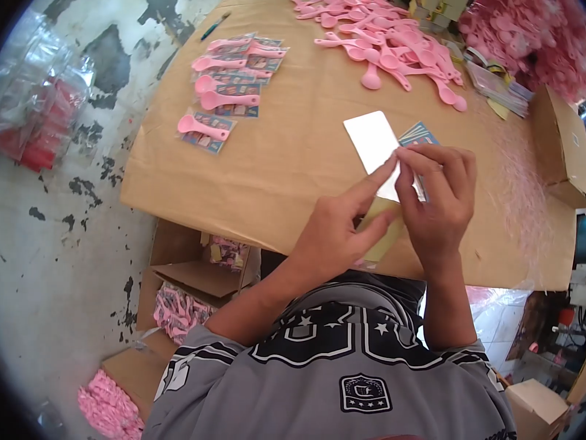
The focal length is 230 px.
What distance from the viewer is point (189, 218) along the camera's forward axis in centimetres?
35.4

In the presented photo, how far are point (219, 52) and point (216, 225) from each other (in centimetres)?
36.7

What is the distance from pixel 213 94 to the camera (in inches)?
13.35

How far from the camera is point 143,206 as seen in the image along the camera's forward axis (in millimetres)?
374

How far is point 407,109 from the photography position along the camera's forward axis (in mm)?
319

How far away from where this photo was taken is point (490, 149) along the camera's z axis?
0.938 feet

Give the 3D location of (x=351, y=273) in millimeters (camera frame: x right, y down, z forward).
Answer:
(130, 122, 485)

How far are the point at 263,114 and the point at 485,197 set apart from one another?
0.42 meters

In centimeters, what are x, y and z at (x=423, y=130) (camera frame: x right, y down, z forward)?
(22.1, -15.2, 31.4)

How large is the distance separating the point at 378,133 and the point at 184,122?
1.126 feet

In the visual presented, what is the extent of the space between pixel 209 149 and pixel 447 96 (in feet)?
1.47

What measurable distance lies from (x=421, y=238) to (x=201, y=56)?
531mm

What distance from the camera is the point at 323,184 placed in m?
0.33

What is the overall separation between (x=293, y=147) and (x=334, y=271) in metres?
0.21

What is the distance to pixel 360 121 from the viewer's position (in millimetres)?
326

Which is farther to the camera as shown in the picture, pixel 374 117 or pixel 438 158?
pixel 374 117

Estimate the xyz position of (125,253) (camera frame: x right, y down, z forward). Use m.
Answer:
(-0.934, 0.191, 0.988)

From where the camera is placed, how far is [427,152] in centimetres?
18.6

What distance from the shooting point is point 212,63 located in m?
0.35
